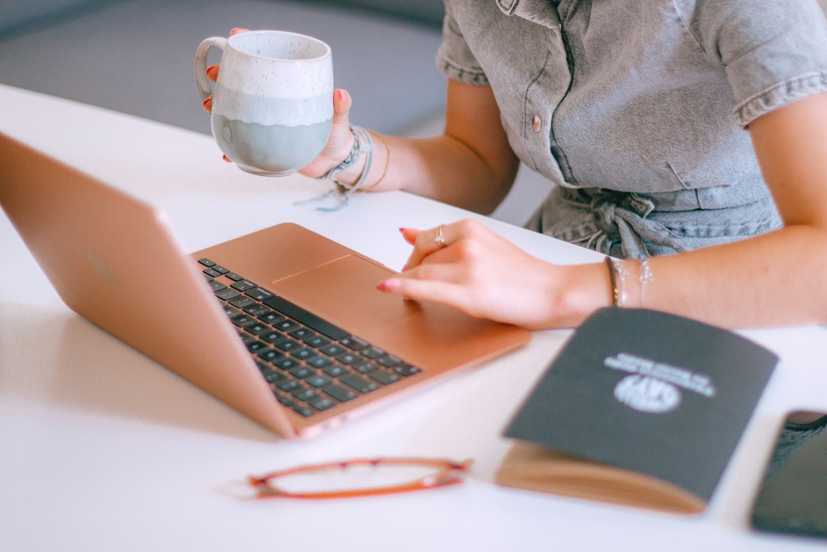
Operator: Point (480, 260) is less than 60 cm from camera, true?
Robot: No.
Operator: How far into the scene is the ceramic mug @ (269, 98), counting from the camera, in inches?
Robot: From the viewpoint of this photo, the ceramic mug @ (269, 98) is 33.1 in away.
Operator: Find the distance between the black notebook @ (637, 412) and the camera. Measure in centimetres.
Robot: The distance between the lens and the black notebook @ (637, 412) is 68.2 cm.
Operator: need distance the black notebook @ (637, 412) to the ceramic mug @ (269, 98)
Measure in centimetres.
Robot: The real-world distance between the black notebook @ (637, 412) and the ceramic mug @ (269, 98) is approximately 36.5 cm.
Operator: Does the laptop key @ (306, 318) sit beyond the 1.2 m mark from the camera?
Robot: No.
